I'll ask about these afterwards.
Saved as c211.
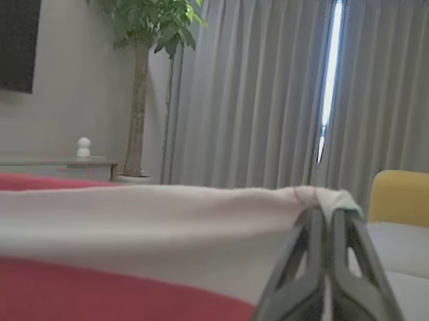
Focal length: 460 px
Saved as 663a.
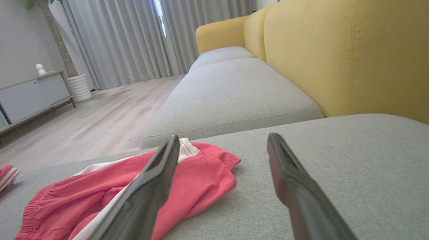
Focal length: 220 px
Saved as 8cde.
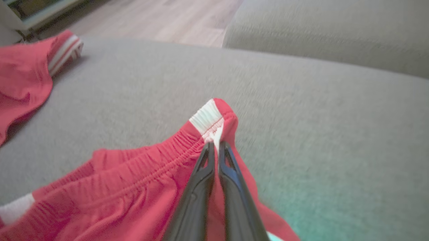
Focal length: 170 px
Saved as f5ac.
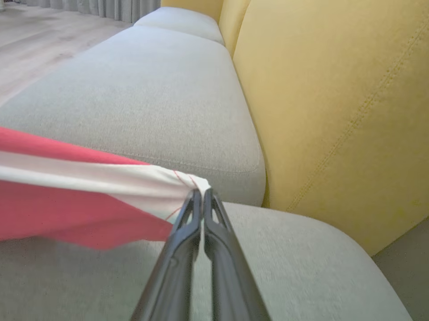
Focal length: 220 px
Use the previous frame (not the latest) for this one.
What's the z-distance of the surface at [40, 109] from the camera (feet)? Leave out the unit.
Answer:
0.7
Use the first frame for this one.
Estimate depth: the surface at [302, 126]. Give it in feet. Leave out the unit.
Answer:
12.4
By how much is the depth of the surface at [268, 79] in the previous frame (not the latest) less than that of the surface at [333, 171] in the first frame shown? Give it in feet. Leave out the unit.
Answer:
11.4
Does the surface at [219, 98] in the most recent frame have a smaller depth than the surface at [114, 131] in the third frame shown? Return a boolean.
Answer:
false
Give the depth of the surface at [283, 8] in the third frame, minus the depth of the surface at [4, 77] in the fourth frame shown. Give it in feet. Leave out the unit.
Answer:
-2.6
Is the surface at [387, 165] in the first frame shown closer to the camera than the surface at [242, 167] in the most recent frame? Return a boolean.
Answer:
false
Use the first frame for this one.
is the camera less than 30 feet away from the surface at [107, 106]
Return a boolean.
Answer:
true
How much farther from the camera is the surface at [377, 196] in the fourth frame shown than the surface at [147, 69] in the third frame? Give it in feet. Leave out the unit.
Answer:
0.5
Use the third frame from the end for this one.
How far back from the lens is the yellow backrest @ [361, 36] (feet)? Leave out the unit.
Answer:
1.6
